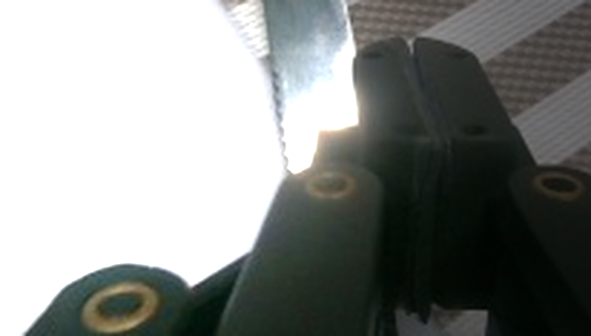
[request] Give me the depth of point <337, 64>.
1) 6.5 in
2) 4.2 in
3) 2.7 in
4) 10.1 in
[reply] 2)
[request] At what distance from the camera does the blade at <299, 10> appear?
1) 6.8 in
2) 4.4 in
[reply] 2)
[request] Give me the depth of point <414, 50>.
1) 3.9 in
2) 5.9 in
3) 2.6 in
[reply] 1)
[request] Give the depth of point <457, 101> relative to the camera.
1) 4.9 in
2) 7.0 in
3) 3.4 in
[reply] 3)
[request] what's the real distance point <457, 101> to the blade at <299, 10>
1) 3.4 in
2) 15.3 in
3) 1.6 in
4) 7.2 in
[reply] 3)
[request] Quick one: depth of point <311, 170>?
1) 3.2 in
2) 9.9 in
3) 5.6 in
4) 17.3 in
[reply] 1)
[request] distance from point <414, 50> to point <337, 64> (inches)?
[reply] 0.6 in.
